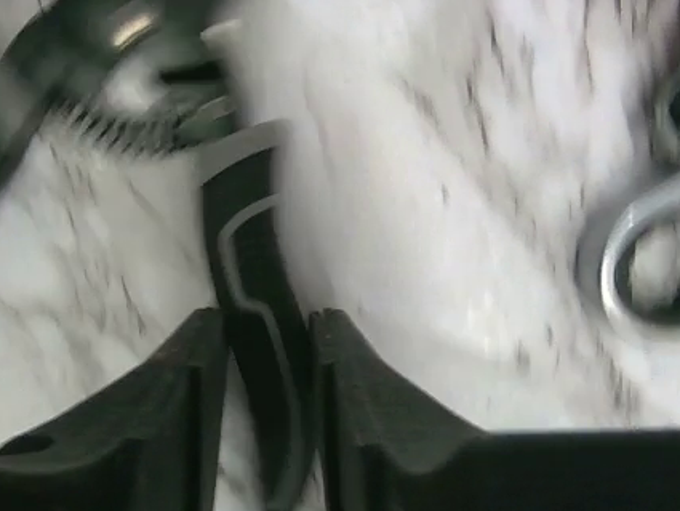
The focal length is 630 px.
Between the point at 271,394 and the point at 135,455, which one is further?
the point at 271,394

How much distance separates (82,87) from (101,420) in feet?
0.26

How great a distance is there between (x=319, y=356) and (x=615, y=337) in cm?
7.8

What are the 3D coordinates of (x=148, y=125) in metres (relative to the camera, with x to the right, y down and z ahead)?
(-0.043, -0.029, 0.136)

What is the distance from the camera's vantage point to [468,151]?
5.70 inches

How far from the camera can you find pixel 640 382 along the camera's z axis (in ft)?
0.53

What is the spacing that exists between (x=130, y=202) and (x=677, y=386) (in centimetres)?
14.1

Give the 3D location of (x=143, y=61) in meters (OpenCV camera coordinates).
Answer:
(-0.042, -0.041, 0.130)

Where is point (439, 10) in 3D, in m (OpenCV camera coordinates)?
(0.022, -0.053, 0.137)

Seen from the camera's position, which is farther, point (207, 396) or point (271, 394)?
point (271, 394)

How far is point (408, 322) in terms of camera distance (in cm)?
15.4

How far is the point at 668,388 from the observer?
16.1cm

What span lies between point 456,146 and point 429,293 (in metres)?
0.04

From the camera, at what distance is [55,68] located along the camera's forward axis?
0.423 ft

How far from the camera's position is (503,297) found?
154mm

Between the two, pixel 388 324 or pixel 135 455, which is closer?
pixel 135 455

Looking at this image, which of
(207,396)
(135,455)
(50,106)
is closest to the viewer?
(135,455)

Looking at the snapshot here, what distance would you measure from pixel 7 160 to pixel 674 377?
0.549ft

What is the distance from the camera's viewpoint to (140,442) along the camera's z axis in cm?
7.3

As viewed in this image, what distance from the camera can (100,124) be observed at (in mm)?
136

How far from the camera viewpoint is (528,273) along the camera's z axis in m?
0.15

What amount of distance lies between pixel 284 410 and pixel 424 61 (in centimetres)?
8.6

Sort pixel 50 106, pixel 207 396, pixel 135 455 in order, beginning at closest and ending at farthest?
1. pixel 135 455
2. pixel 207 396
3. pixel 50 106
